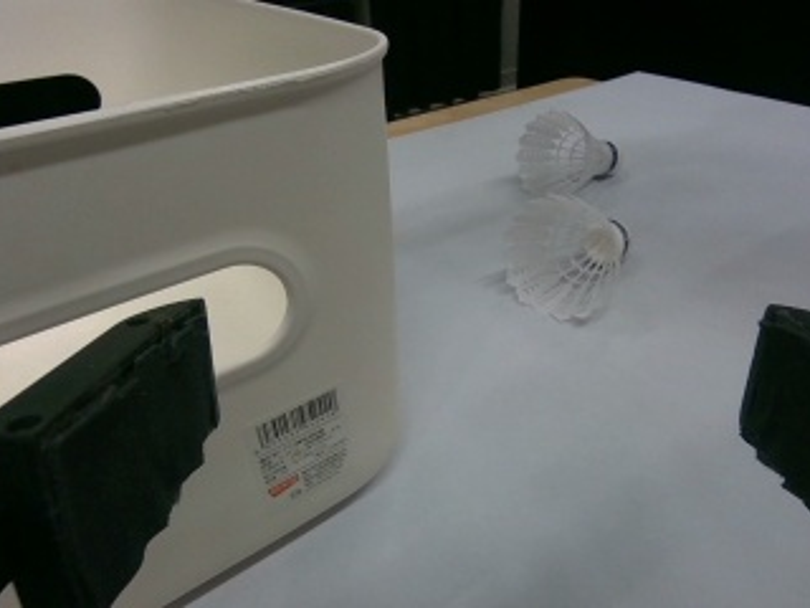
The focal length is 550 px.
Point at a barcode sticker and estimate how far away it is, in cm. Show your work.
Position in the image: (299, 449)
Endpoints: (262, 467), (343, 431)
Apparent size = sqrt((343 - 262)**2 + (467 - 431)**2) = 89 px
Actual size ~ 2.6 cm
Distance from the camera = focal length * actual size / apparent size = 550 * 2.6 / 89 = 16.1 cm
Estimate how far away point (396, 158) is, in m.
0.478
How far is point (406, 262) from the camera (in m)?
0.335
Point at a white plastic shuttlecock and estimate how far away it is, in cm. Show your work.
Position in the image: (563, 158)
Endpoints: (521, 134), (588, 180)
Apparent size = sqrt((588 - 521)**2 + (180 - 134)**2) = 81 px
Actual size ~ 5.9 cm
Distance from the camera = focal length * actual size / apparent size = 550 * 5.9 / 81 = 40.1 cm
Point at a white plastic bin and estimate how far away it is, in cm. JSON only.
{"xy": [201, 188], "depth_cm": 10.9}
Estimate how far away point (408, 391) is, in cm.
24.4
